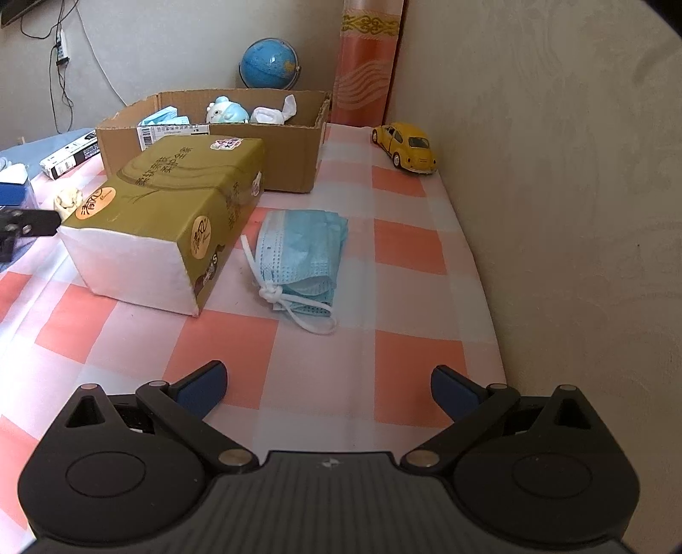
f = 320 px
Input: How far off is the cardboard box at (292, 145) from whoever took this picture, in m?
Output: ~0.238 meters
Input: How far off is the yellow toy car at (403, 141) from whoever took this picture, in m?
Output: ~0.326 meters
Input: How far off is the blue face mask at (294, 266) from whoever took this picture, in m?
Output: ~0.168 meters
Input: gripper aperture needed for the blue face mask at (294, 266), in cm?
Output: ~4.8 centimeters
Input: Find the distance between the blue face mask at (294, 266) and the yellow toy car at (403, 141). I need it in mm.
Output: ~246 millimeters
